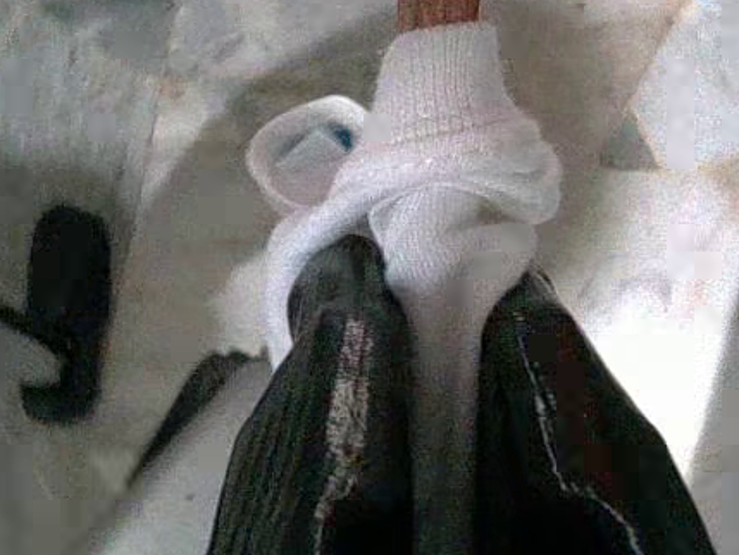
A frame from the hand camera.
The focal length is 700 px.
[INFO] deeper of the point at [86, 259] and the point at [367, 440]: point at [86, 259]
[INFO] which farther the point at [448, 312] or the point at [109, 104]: point at [109, 104]
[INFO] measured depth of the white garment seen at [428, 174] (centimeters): 8.1
